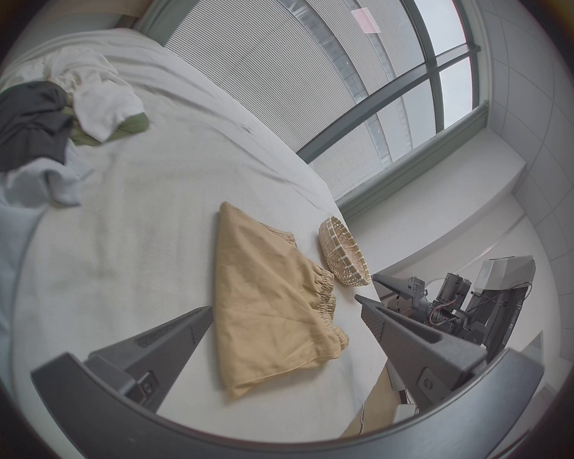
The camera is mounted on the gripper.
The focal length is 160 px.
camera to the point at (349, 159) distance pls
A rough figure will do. I'd estimate 5 feet.
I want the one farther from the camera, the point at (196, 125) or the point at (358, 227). The farther one is the point at (358, 227).
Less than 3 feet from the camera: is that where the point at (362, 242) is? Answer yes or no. No
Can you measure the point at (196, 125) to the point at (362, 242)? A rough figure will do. Somewhere around 7 feet.
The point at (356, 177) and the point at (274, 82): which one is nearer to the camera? The point at (274, 82), it seems.
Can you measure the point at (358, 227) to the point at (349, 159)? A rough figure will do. ~3 feet
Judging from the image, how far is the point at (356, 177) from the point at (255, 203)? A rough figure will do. The distance is about 5 feet.
